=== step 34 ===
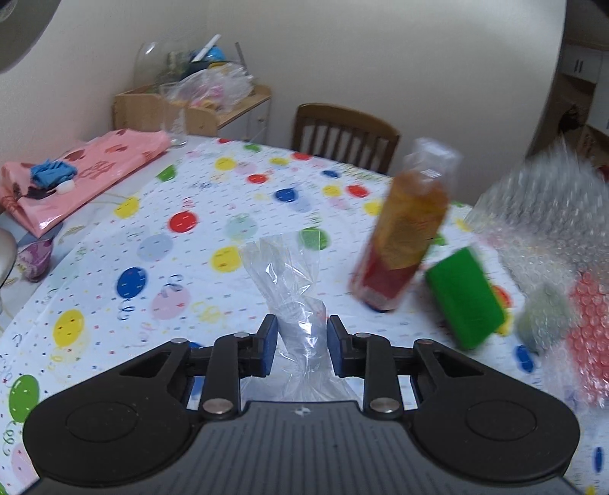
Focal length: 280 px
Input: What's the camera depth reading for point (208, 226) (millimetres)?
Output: 374
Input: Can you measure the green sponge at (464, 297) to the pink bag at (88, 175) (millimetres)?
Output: 622
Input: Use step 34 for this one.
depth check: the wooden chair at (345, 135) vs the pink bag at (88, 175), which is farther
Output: wooden chair
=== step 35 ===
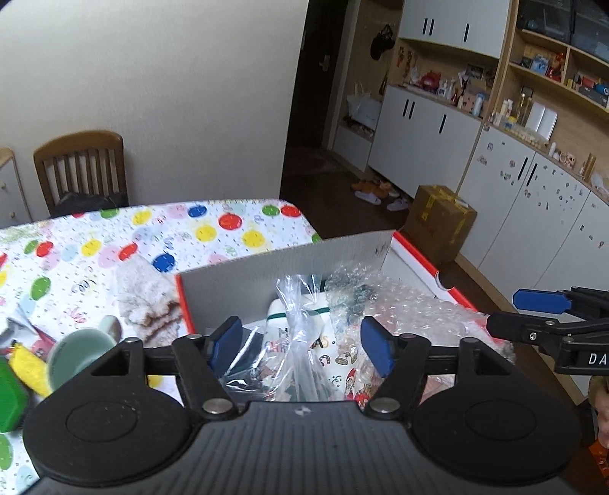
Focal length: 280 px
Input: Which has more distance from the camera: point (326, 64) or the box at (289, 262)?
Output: point (326, 64)
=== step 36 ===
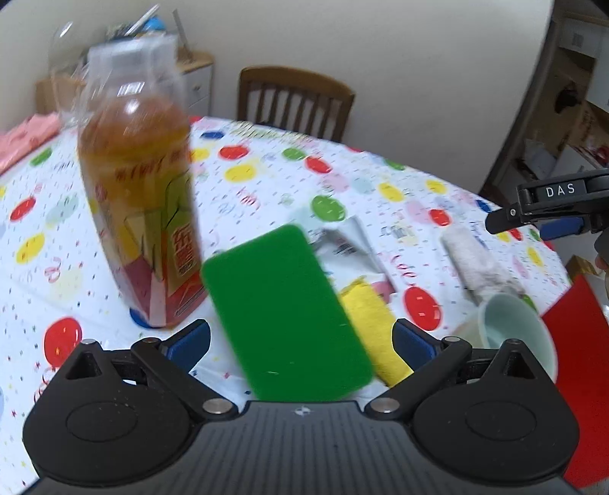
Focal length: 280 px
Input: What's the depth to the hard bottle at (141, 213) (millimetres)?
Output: 124
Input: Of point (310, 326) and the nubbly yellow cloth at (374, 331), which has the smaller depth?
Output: point (310, 326)
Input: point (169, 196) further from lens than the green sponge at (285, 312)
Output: no
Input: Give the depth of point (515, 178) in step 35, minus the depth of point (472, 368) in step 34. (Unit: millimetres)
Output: 1209
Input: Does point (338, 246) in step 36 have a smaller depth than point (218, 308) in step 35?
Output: yes
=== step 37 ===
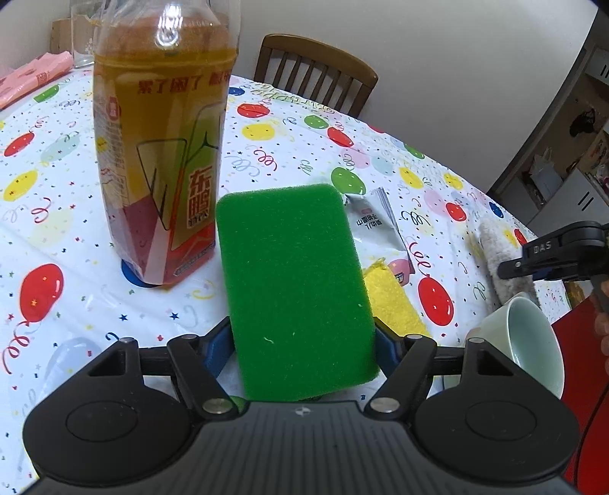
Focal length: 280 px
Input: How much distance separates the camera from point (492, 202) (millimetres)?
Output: 448
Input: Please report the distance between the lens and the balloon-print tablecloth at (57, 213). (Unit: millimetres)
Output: 168
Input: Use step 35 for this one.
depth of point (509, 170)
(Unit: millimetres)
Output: 1306
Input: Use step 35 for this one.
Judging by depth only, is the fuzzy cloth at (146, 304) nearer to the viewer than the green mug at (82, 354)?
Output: no
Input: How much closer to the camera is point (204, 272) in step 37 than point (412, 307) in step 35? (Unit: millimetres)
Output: 69
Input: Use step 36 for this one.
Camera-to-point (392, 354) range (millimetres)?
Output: 188
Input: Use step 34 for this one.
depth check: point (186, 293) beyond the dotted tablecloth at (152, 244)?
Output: no
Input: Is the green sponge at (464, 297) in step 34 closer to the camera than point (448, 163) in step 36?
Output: yes
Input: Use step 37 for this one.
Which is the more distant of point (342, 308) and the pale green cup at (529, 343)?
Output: pale green cup at (529, 343)
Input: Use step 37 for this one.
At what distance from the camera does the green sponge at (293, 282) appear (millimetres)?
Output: 126
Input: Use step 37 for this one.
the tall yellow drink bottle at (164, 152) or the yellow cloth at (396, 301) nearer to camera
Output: tall yellow drink bottle
